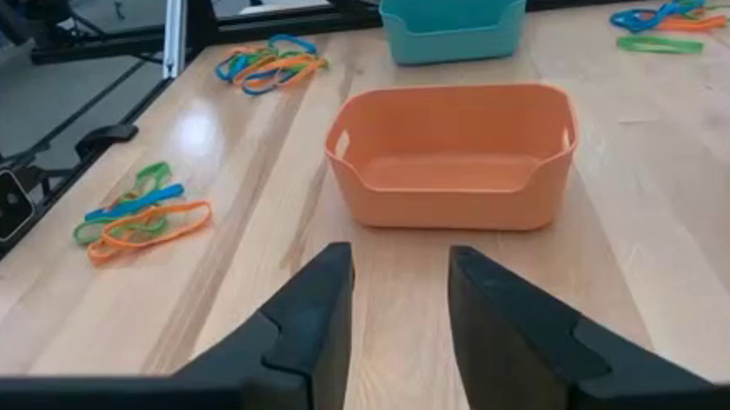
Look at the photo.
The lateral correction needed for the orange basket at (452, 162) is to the right.
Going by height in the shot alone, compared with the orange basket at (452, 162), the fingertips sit lower.
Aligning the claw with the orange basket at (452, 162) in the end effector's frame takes 2.5 in right and 3.1 in down.
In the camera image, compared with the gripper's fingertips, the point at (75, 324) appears lower.
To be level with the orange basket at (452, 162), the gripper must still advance 11.3 in.
